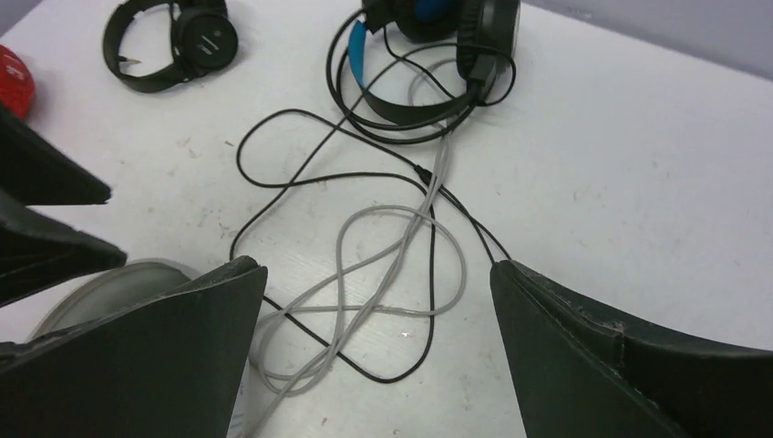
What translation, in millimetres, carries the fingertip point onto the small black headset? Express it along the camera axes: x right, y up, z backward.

(-239, 222, -301)

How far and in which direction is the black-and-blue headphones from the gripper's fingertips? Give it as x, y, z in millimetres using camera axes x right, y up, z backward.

(94, 198, -245)

